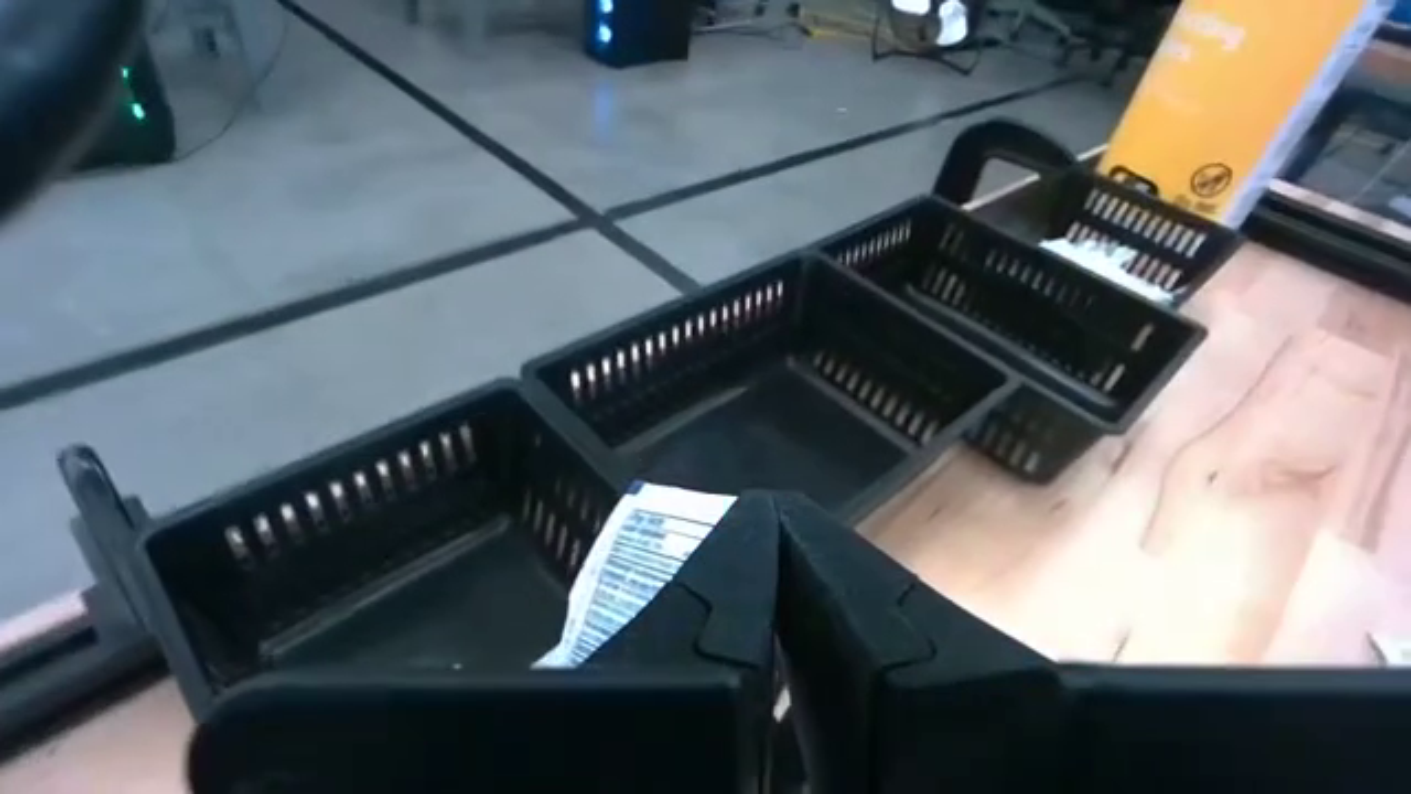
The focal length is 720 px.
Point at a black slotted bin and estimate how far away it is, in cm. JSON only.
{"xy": [781, 384], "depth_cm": 33.5}
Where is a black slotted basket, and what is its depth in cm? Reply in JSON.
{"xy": [1094, 345], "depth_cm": 35.6}
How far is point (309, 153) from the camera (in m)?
2.104
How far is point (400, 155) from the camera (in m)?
2.186
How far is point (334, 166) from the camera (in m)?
2.069
